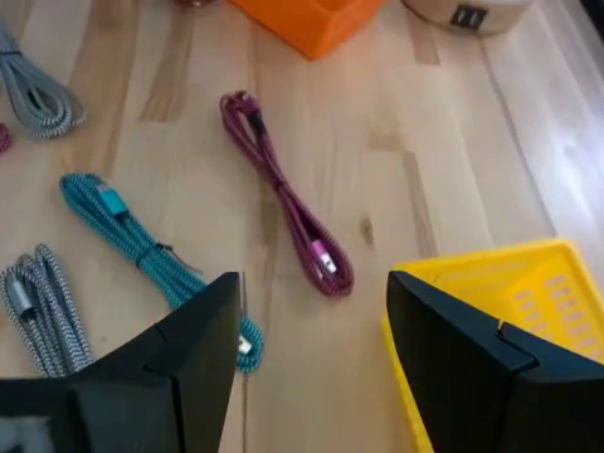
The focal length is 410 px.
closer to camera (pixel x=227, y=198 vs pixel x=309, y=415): pixel x=309, y=415
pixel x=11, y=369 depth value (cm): 20.9
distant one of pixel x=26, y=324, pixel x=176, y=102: pixel x=176, y=102
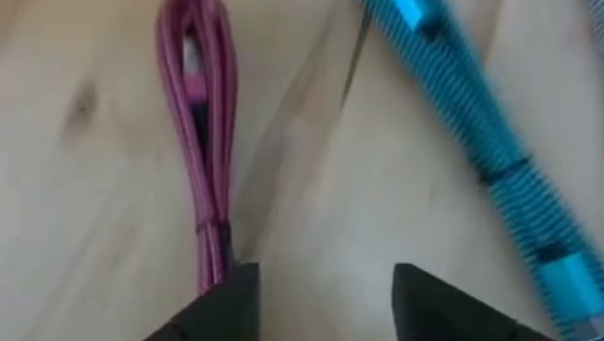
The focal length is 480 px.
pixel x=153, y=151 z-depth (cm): 14.7
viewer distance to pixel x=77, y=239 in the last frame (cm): 14.1
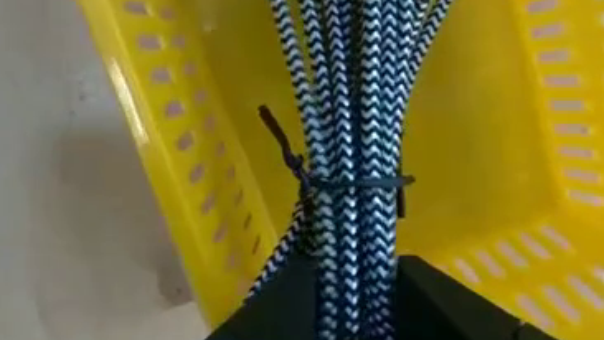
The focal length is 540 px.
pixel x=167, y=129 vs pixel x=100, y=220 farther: pixel x=100, y=220
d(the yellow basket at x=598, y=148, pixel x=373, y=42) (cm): 9.0
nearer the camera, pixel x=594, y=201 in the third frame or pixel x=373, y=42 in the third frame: pixel x=373, y=42 in the third frame
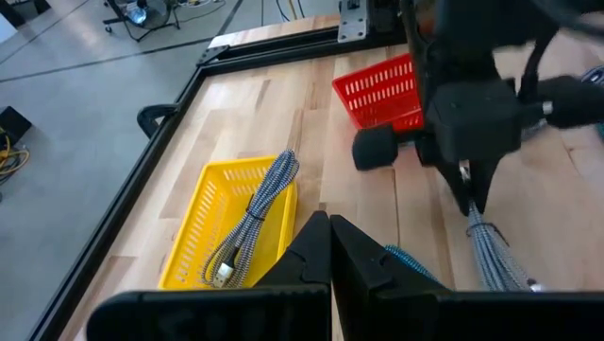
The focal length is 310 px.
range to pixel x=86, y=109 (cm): 287.1
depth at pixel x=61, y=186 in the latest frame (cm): 218.6
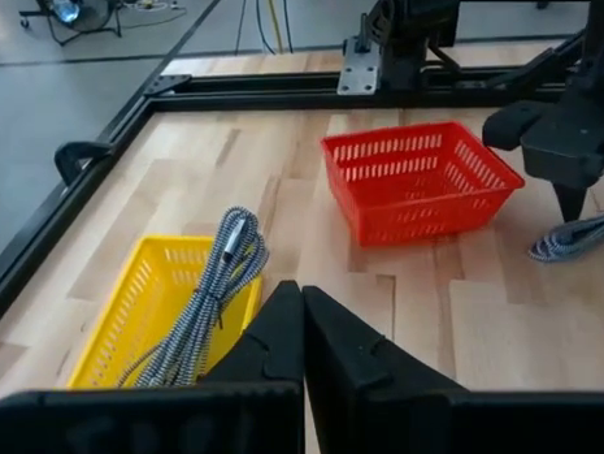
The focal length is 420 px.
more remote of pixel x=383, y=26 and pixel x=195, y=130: pixel x=195, y=130
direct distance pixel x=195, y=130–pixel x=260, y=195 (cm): 19.2
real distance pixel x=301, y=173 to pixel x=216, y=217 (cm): 11.8
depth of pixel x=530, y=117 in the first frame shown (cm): 35.9
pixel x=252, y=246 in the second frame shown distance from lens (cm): 14.3
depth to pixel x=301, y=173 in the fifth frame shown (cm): 51.4
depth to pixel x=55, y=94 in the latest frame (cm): 292.9
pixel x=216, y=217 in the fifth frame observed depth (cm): 46.9
